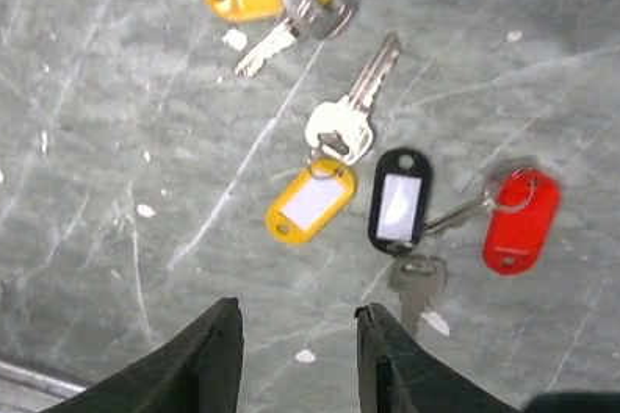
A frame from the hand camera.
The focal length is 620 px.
Q: Nudge the yellow-tagged key at pixel [320, 191] a little leftward in the picture: are the red tag at pixel [528, 194] and the yellow-tagged key at pixel [320, 191] then closer together or further apart?
A: further apart
Q: For a vector drawn from the yellow-tagged key at pixel [320, 191] to the red tag at pixel [528, 194] in image coordinates, does its horizontal component point right or left?
A: right
